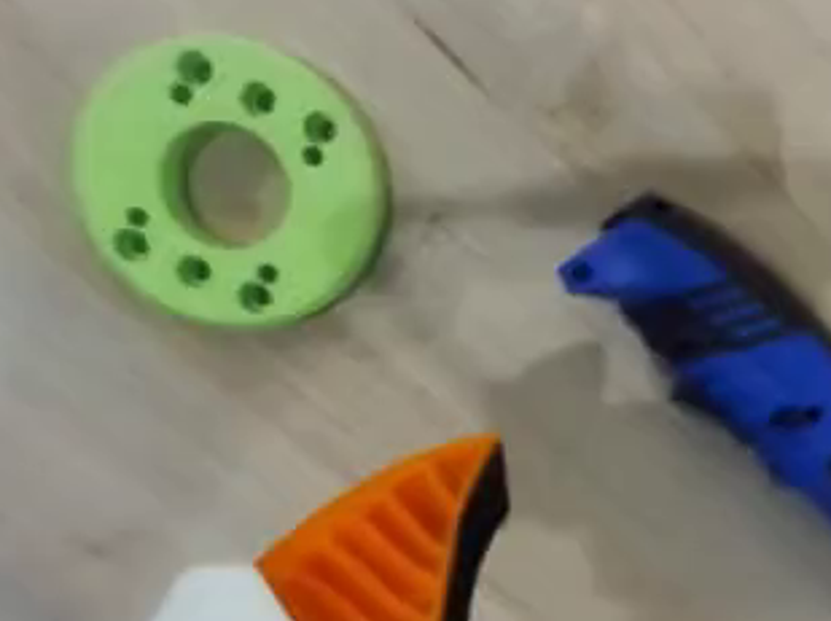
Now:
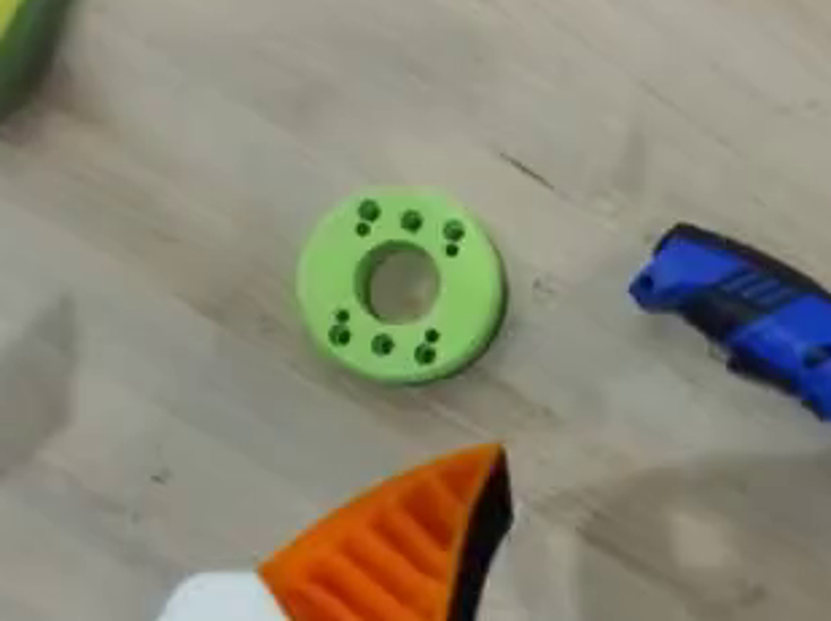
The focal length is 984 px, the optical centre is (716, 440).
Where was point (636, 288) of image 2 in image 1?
[567, 272]
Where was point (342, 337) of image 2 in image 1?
[136, 246]
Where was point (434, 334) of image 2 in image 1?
[271, 272]
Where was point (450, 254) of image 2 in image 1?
[310, 161]
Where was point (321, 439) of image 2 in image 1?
[95, 372]
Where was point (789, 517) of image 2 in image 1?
[707, 575]
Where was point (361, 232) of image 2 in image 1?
[178, 99]
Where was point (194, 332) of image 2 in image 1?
out of view
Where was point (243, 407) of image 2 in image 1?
out of view
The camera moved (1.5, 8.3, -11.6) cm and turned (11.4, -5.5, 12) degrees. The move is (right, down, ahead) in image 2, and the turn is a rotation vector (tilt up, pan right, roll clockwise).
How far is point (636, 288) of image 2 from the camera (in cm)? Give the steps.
Match in image 1: (567, 272)
Lens distortion: small
With the camera's turn undone = (567, 272) rotated by (-11.4, 5.5, -12) degrees = (653, 493)
Shift in y = 493 − 288 = 205 px
Pixels from centre = 493 − 440 = 53 px
Depth = (focal length × move down − pixels from centre × move ahead) / shift = (984 × 8.3 − 53 × (-11.6)) / 205 = (8167.2 − (-614.8)) / 205 = 8782 / 205 = 42.8 cm
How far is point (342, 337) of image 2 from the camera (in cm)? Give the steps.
Match in image 1: (136, 246)
Lens distortion: small
With the camera's turn undone = (136, 246) rotated by (-11.4, 5.5, -12) degrees = (254, 555)
Shift in y = 555 − 337 = 218 px
Pixels from centre = 555 − 440 = 115 px
Depth = (focal length × move down − pixels from centre × move ahead) / shift = (984 × 8.3 − 115 × (-11.6)) / 218 = (8167.2 − (-1334)) / 218 = 9501.2 / 218 = 43.6 cm
